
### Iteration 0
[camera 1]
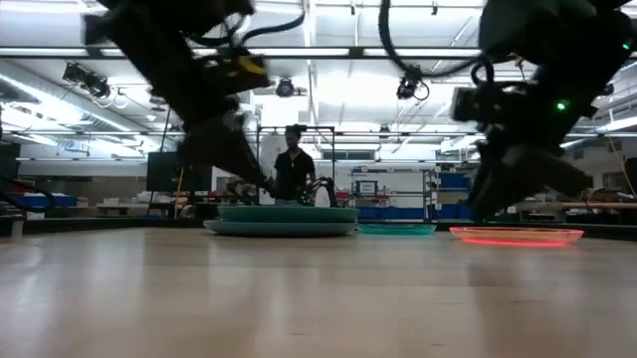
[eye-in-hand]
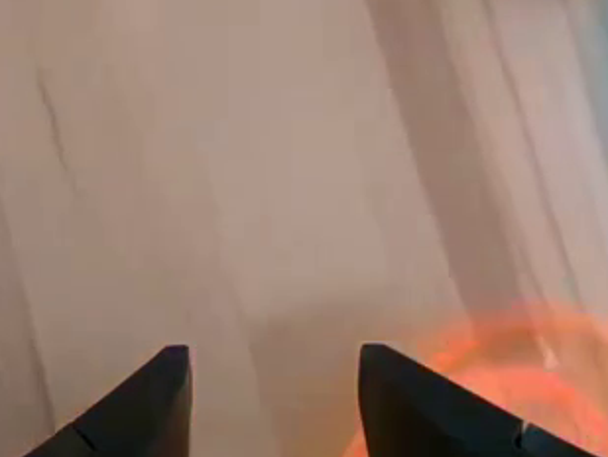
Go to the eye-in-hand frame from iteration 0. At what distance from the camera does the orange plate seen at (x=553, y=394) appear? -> 20.3cm

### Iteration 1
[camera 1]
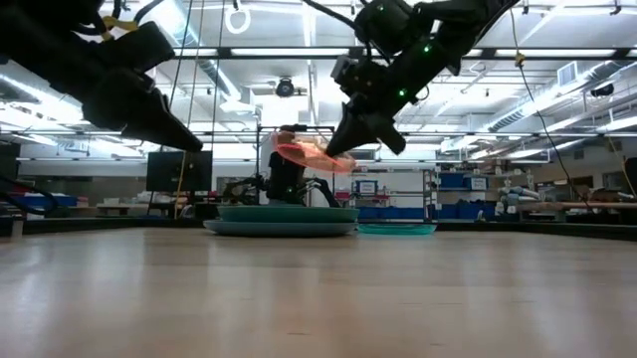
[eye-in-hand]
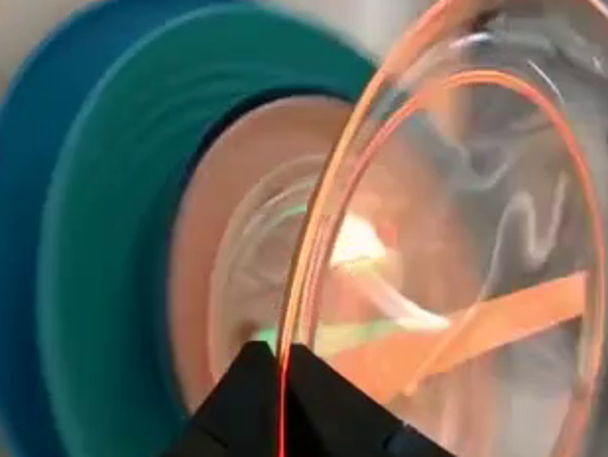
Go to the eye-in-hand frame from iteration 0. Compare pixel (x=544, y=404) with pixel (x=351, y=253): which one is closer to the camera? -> pixel (x=351, y=253)
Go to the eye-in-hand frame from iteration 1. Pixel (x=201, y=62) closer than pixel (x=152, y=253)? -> no
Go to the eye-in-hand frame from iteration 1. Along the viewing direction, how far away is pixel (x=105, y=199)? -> 20.2cm
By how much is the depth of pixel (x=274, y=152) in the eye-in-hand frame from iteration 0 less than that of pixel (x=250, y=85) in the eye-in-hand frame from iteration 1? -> 9.9cm
